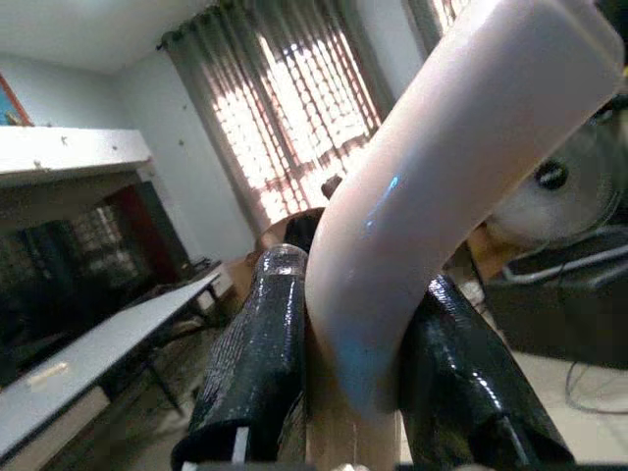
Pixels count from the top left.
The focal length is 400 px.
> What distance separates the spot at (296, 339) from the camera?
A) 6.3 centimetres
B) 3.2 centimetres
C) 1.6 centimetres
A)
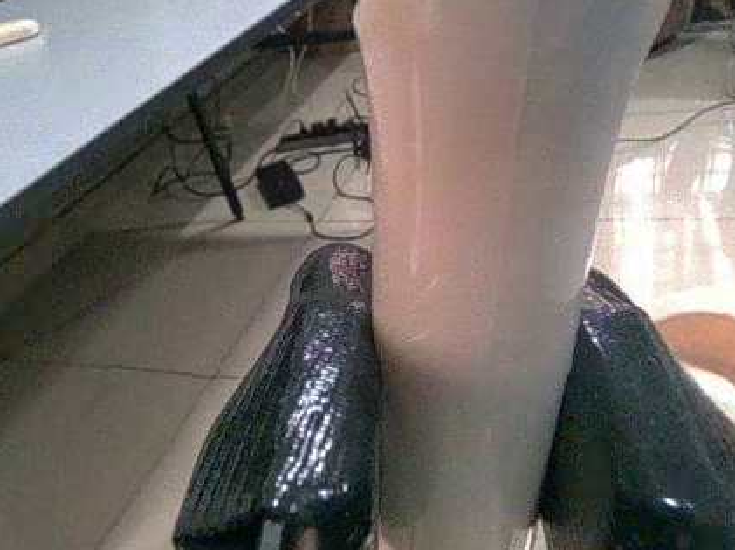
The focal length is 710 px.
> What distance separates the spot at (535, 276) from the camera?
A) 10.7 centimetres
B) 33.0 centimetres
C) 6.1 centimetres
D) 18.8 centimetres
C)
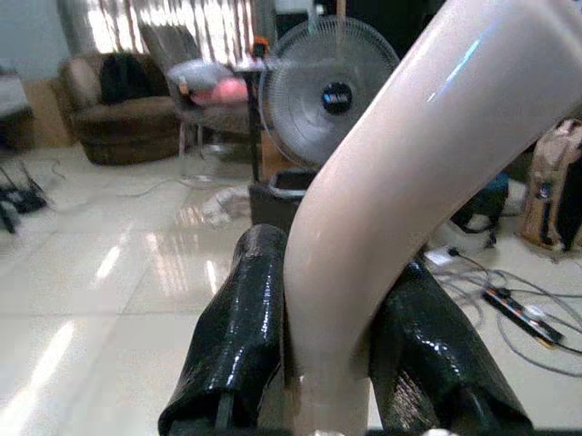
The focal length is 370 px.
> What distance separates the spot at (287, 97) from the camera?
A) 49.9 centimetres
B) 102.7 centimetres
B)
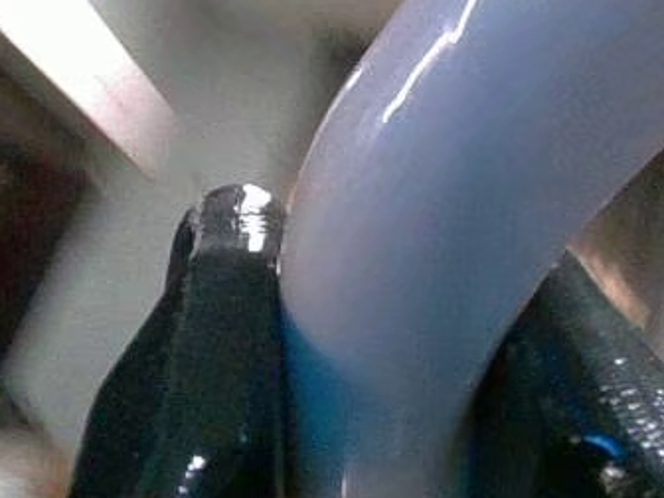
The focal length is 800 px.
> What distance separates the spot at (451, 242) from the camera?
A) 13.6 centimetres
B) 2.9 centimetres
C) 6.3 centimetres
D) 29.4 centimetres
C)
